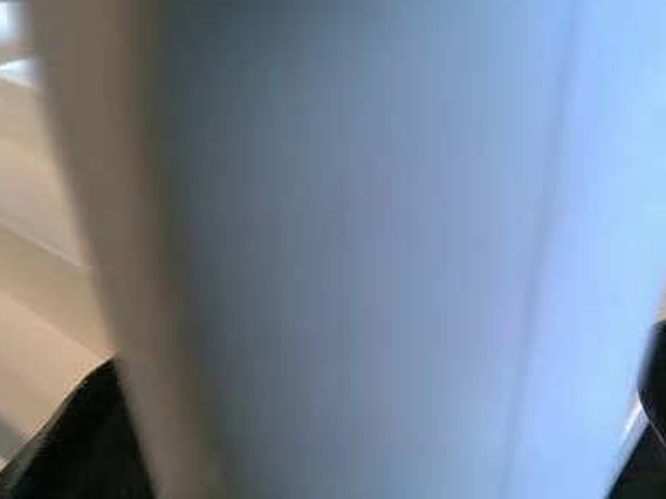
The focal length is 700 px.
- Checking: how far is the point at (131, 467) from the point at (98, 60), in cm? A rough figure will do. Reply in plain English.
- About 4 centimetres.
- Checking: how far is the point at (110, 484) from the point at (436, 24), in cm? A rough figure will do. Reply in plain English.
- About 5 centimetres.
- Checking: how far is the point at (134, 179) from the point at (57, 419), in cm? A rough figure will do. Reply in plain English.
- About 3 centimetres.
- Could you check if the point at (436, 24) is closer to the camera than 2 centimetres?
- no
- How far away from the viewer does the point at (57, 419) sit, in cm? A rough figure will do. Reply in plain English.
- Roughly 7 centimetres from the viewpoint.
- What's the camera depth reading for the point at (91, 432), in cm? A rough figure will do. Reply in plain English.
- 7 centimetres from the camera.
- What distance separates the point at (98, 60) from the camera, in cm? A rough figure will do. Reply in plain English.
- It's about 8 centimetres away.
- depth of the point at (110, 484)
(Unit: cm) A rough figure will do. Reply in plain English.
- I'd estimate 7 centimetres.
